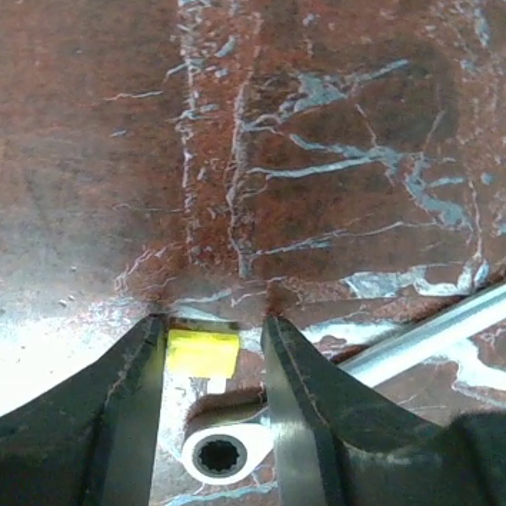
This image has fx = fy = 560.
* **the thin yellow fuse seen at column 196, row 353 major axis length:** 1.8 cm
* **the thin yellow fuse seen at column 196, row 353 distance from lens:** 14.9 cm
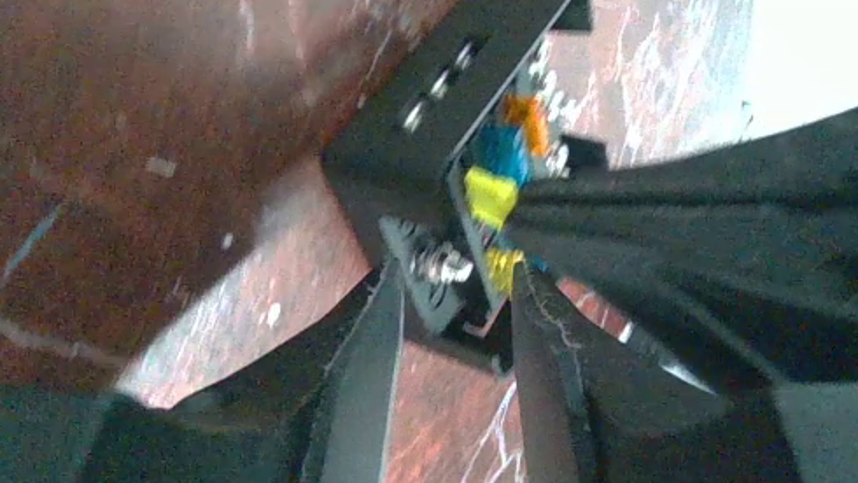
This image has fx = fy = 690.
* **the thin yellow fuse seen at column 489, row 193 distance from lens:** 16.4 cm
